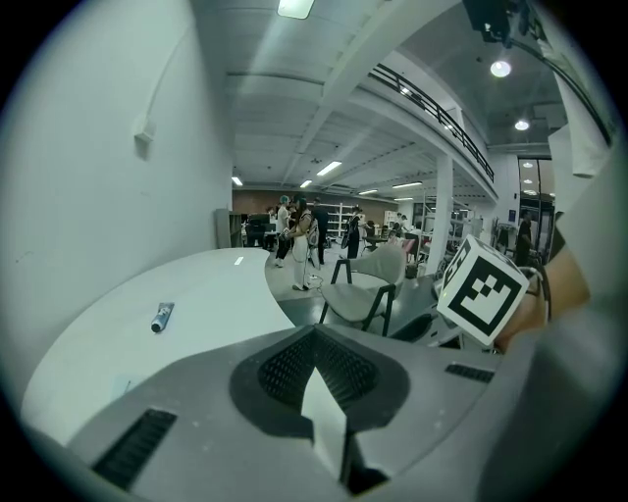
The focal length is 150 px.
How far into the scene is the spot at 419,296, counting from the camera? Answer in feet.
6.0

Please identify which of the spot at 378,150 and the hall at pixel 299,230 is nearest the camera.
hall at pixel 299,230

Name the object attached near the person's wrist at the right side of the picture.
A cube with a black-and-white marker

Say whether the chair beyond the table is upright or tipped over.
The chair is upright.

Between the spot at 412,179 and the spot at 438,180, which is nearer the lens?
spot at 438,180

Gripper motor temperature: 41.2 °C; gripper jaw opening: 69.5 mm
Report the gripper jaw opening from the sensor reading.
69.5 mm

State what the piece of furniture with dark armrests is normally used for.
It is normally used for sitting on.

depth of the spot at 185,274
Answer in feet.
1.5

